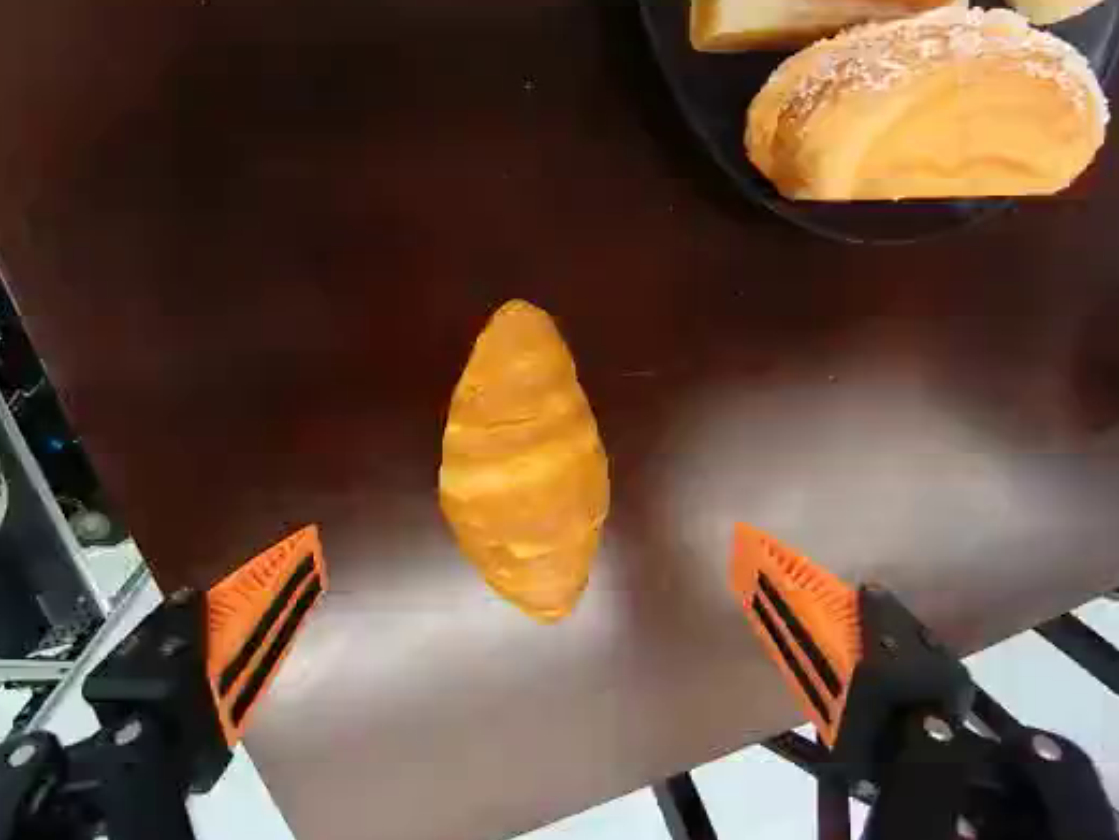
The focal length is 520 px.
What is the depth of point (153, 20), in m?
0.159
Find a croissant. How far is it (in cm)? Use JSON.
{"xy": [525, 460], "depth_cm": 18.7}
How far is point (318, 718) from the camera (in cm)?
24.8
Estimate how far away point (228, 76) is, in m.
0.168
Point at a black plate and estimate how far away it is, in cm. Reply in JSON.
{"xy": [714, 89], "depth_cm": 19.6}
